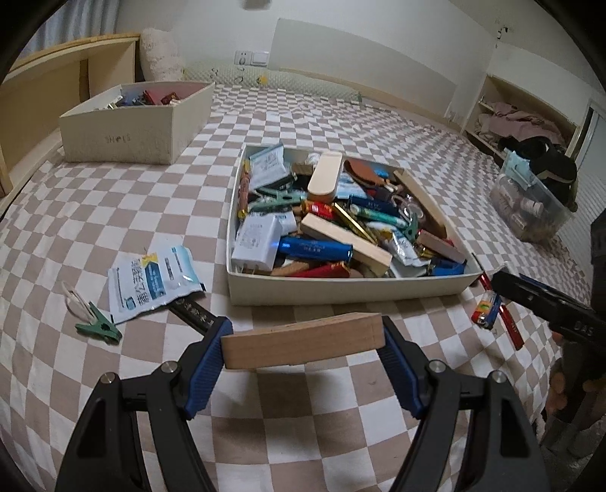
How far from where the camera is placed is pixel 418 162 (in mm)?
585

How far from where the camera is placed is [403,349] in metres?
0.081

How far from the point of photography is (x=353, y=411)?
0.156m

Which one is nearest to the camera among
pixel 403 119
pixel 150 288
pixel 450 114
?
pixel 150 288

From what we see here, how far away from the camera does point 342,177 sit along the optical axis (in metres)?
0.325

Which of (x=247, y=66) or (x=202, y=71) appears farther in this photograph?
(x=247, y=66)

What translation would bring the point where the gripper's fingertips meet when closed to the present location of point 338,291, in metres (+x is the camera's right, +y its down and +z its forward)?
(0.034, -0.007, 0.073)

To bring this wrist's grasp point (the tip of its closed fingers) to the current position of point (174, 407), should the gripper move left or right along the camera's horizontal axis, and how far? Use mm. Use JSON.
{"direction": "left", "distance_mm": 38}

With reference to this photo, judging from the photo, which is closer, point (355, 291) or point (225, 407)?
point (225, 407)

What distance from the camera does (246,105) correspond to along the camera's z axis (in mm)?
627

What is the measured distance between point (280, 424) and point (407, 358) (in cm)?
12.1

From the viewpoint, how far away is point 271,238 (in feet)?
0.669

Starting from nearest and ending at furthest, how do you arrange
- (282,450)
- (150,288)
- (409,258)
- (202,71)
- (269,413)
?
(282,450) < (269,413) < (150,288) < (409,258) < (202,71)

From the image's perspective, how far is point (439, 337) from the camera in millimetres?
221

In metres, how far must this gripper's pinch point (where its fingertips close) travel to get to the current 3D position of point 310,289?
0.066

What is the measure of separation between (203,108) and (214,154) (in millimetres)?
159

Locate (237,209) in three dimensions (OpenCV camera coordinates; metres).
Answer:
(-0.072, -0.057, 0.253)

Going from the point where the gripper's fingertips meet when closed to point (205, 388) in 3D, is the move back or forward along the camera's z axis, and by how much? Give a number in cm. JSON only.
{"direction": "back", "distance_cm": 5.6}

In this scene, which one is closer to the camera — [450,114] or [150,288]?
[150,288]

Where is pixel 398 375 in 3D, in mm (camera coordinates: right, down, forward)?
(38, 45, 76)

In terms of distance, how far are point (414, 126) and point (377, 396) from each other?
1199 millimetres

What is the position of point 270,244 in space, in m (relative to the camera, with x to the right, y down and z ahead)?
(-0.026, -0.013, 0.203)

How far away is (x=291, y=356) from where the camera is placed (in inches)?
3.53

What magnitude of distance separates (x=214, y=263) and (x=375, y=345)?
7.47 inches

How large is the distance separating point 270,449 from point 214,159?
0.434 m

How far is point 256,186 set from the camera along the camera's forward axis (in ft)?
0.934
